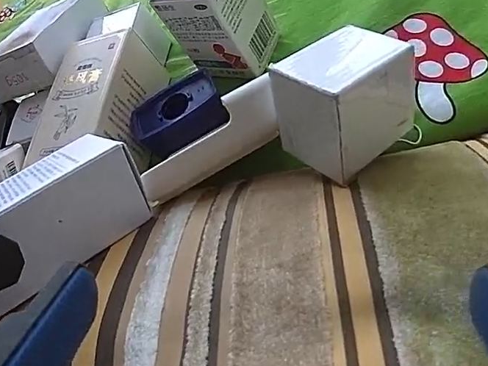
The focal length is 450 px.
Q1. The white cube at 342,92 narrower than 100 mm? (Y/N)
A1. Y

Q2. Which lateral direction should the white cube at 342,92 be displaced in so that it is horizontally centred in the frame, the camera remaining stationary?
A2. left

